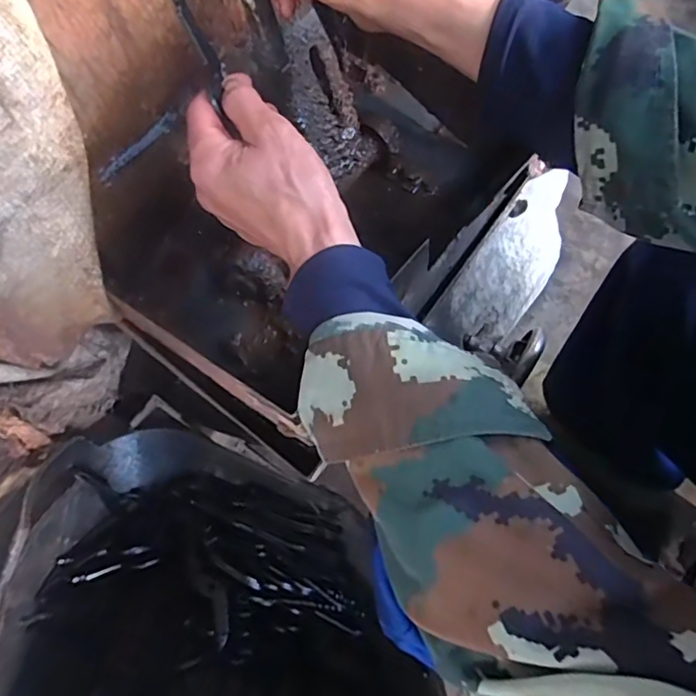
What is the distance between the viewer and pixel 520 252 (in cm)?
60.7

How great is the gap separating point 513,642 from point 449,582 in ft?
0.10

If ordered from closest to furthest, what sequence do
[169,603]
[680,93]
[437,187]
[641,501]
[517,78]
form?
[680,93] → [517,78] → [169,603] → [437,187] → [641,501]

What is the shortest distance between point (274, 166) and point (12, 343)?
0.25m

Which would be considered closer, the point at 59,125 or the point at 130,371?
the point at 59,125

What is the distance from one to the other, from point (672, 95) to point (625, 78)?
23 millimetres

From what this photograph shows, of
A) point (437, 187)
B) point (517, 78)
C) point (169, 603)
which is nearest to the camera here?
point (517, 78)

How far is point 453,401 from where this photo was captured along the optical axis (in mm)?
260

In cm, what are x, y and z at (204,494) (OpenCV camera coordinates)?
(-14.3, 14.3, 57.2)

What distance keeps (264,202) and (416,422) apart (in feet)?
0.47

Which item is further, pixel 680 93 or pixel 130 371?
pixel 130 371

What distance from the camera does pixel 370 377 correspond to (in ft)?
0.88

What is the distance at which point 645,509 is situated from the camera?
2.433 ft

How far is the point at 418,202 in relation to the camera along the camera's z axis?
1.966 feet

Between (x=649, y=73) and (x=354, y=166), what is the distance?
0.34 m

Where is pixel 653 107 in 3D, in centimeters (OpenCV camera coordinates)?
(15.2, -12.0, 25.4)

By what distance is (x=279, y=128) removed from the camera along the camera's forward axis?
11.73 inches

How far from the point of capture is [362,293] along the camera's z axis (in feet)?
0.93

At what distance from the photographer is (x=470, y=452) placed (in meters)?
0.25

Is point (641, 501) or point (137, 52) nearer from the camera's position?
point (137, 52)

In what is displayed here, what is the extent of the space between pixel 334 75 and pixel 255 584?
469 millimetres

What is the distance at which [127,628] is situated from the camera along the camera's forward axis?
49.9 centimetres

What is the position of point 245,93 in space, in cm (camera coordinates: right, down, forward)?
(-5.9, -14.9, 30.5)
